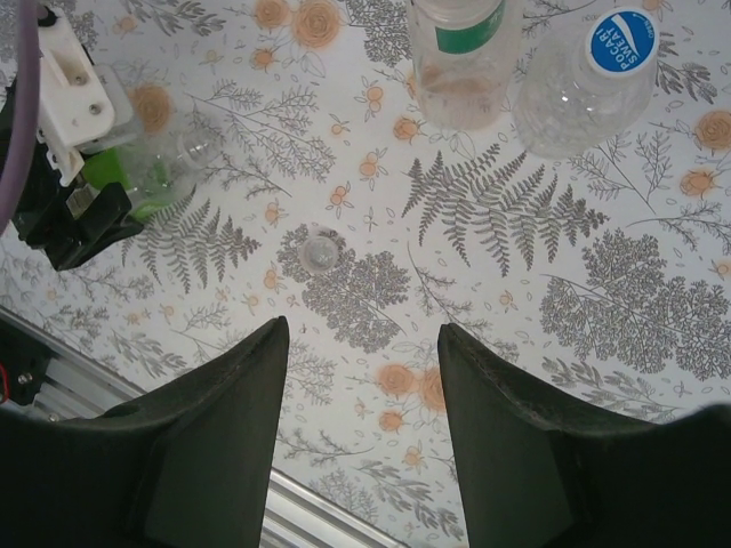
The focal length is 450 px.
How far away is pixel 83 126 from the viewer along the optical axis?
260 millimetres

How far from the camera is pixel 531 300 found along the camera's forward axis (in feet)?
1.187

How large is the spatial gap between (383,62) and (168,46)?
19.8 cm

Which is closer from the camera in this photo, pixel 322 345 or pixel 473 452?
pixel 473 452

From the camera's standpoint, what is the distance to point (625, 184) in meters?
0.339

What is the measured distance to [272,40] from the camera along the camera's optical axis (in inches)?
14.98

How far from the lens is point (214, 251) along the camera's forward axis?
0.414 metres

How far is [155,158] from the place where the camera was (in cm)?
41.0

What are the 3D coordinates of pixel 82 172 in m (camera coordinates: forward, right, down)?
(0.360, -0.231, -0.080)

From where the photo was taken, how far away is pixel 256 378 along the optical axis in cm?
10.5

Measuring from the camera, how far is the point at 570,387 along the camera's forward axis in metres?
0.363

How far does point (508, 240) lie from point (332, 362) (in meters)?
0.184

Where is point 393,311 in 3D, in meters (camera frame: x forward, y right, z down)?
(0.386, 0.022, 0.033)

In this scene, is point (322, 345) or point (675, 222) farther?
point (322, 345)

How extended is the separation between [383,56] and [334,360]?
0.261 metres

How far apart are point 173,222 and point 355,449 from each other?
27.0cm

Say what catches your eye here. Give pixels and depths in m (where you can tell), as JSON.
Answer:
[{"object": "green bottle", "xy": [143, 177], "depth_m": 0.373}, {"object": "green band", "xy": [471, 34]}, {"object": "small pale bottle cap", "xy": [321, 251], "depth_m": 0.393}]

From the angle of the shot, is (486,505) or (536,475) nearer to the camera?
(536,475)
